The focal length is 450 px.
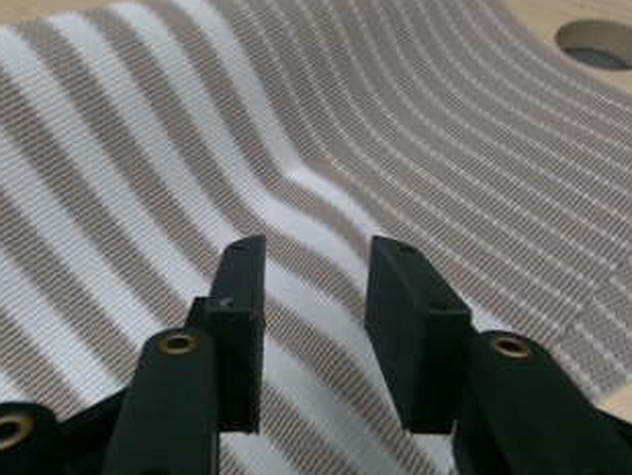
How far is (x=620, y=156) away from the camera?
215 mm

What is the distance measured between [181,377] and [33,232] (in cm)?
12.4

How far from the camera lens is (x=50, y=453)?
54 millimetres

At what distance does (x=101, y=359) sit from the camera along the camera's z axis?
153mm

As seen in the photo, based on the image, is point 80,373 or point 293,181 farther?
point 293,181

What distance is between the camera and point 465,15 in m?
0.277

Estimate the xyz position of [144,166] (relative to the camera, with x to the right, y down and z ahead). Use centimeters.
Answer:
(-7.0, -2.9, 17.5)

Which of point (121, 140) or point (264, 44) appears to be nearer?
point (121, 140)

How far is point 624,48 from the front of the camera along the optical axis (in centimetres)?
26.9

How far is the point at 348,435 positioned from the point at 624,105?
0.698 ft

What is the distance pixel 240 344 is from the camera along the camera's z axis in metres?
0.076

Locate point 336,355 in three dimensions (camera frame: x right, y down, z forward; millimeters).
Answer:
(7, 42, 159)

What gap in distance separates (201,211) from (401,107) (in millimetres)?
117

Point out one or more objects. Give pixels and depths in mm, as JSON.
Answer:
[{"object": "cloth", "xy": [148, 148], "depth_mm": 175}]

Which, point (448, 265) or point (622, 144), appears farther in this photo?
point (622, 144)

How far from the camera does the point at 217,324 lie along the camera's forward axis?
0.075 metres

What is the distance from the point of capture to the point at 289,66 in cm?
21.1
